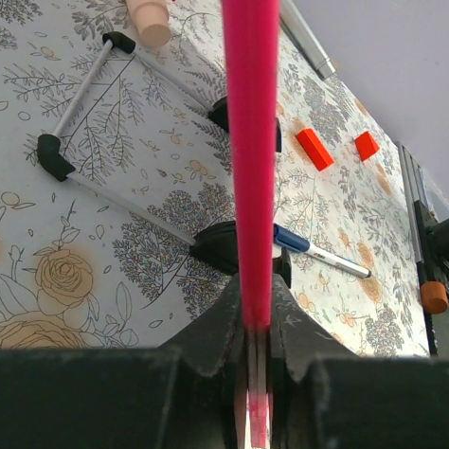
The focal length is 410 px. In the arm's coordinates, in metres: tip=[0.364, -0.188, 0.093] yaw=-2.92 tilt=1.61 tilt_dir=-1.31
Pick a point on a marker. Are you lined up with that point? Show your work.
Marker: at (317, 253)
Going straight down, the gripper lands at: (138, 359)
Error right in the picture ~ 0.139 m
Error up in the picture ~ 0.144 m
Picture right, in the arm's axes = (cos(yaw), sin(yaw)) = (cos(-2.92), sin(-2.92)) = (-0.976, -0.220)
Picture up, in the arm's axes = (-sin(yaw), cos(yaw)) = (0.220, -0.976)
Move = error right * picture right + error up * picture up = 0.139 * (-0.976, -0.220) + 0.144 * (0.220, -0.976) = (-0.104, -0.171) m
Target = tip + move = (0.364, -0.188) + (-0.104, -0.171) = (0.260, -0.359) m
Length of the move = sqrt((-0.104)**2 + (-0.171)**2) = 0.200 m
Lined up (within 0.02 m)? 0.200 >= 0.02, so no
